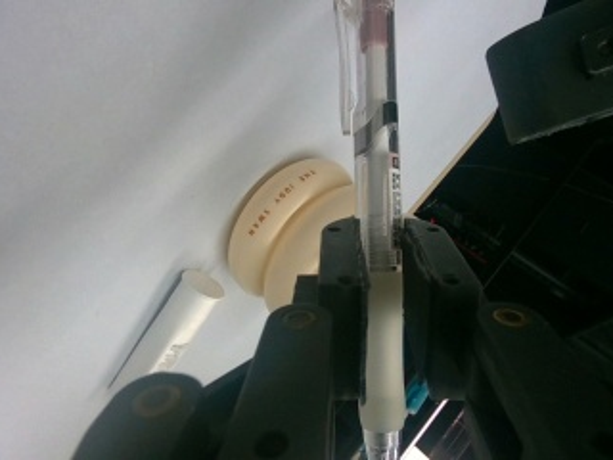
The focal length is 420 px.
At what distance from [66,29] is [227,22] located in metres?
0.06

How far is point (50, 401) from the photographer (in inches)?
9.02

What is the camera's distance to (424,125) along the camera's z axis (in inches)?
15.27

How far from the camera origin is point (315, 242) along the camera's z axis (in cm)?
21.9

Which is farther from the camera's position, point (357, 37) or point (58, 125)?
point (58, 125)

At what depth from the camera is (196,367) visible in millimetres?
332

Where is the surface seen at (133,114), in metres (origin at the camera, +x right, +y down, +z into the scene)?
(-0.066, -0.044, 0.165)

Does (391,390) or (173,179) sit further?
(173,179)

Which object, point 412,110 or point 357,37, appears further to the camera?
point 412,110

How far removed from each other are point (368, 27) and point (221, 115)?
0.12 m

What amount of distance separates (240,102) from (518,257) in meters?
1.49

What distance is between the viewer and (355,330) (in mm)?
76

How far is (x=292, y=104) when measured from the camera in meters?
0.23

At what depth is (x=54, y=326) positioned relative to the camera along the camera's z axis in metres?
0.20

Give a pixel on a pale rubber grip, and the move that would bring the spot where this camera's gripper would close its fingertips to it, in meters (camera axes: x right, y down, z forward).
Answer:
(384,344), offset (-0.002, 0.018, -0.024)

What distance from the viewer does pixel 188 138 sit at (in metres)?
0.19

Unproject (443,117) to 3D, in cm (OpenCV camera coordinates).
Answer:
(13.9, -11.4, 41.1)

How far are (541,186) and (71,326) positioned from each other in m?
1.48
